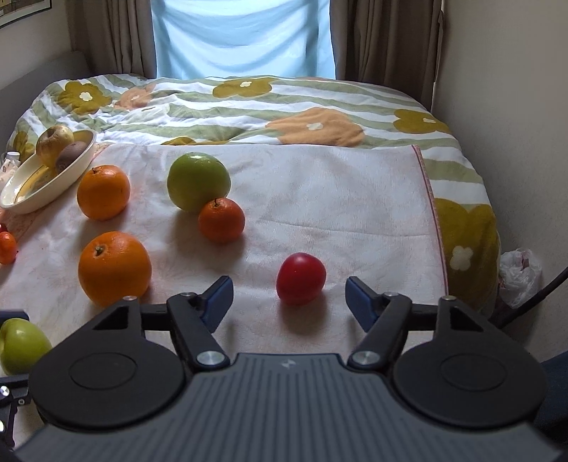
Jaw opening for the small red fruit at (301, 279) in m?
0.030m

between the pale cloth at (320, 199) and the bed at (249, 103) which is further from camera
The bed

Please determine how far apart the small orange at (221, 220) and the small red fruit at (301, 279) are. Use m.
0.076m

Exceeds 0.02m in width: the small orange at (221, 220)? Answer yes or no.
Yes

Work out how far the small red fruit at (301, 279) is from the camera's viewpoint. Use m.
0.157m

